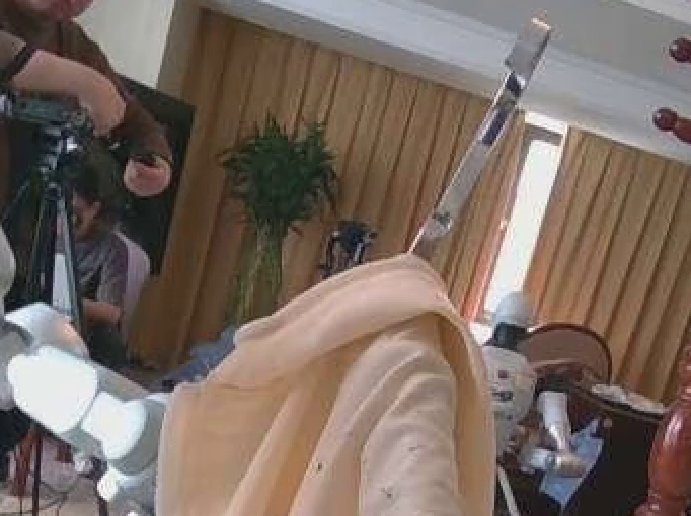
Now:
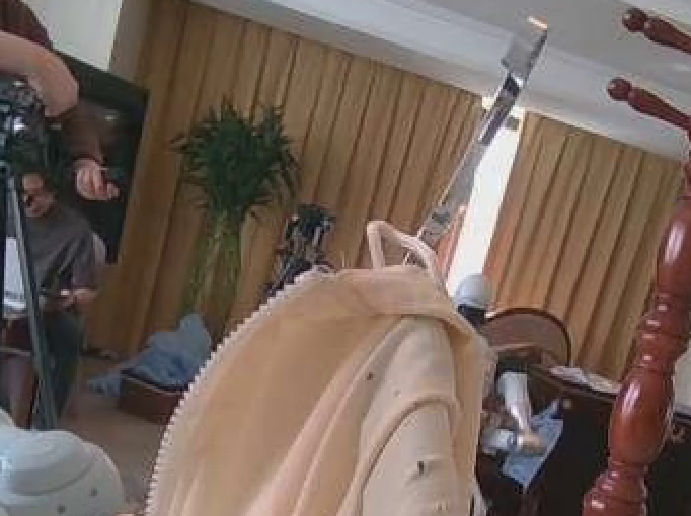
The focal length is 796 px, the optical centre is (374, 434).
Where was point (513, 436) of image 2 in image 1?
[552, 455]
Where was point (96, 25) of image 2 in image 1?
[145, 44]
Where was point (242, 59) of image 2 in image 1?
[286, 76]
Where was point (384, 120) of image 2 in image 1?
[425, 136]
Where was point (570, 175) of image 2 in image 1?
[613, 190]
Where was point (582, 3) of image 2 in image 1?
[627, 19]
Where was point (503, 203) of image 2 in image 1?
[544, 218]
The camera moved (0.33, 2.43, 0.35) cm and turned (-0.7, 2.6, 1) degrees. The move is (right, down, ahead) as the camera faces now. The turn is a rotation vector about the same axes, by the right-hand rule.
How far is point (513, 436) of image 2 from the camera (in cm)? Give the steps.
Same point in image 1: (552, 455)
Lens distortion: small
Without the rotation = (552, 455) rotated by (0.7, -2.6, -1) degrees = (515, 442)
Shift in y = 442 - 436 = 6 px, too small to triangulate
Depth by eye ≈ 301.8 cm
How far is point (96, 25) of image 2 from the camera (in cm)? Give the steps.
Same point in image 1: (145, 44)
Lens distortion: small
Without the rotation = (145, 44) rotated by (0.7, -2.6, -1) degrees = (97, 31)
Shift in y = 31 - 25 = 6 px, too small to triangulate
Depth by eye ≈ 409.3 cm
